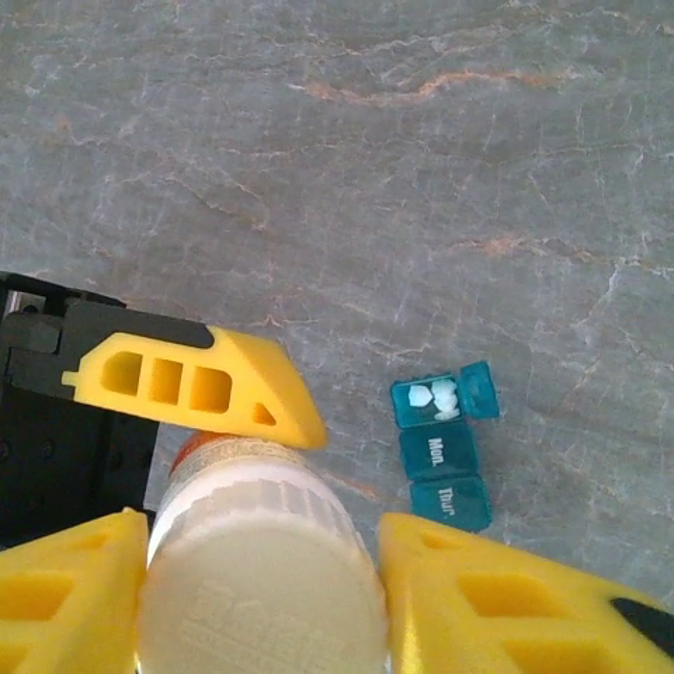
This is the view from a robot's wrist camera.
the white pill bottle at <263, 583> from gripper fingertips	1.1 centimetres
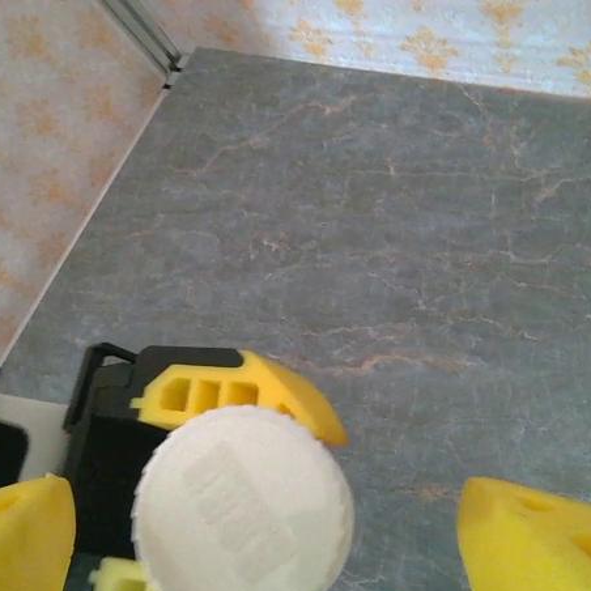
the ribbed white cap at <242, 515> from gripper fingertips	0.5 centimetres
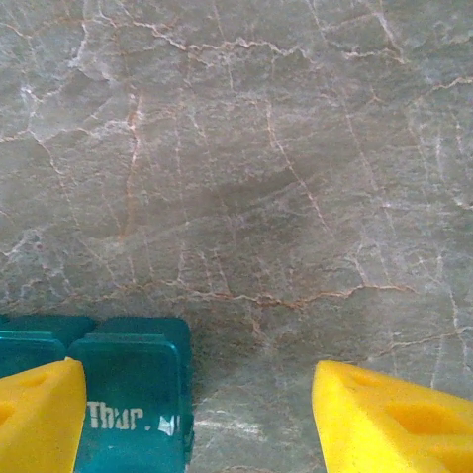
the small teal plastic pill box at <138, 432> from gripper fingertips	2.0 centimetres
